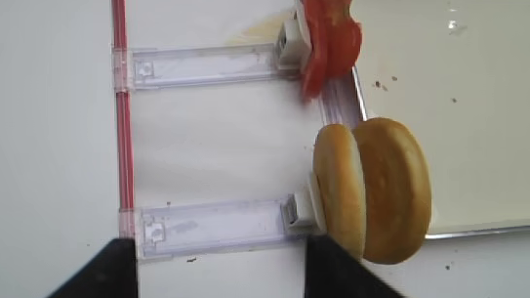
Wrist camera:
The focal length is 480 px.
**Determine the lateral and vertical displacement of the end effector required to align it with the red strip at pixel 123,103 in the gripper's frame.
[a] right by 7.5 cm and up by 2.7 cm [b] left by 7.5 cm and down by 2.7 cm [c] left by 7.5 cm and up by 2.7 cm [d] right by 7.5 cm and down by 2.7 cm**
b

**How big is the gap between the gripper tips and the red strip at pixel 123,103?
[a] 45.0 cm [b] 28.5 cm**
b

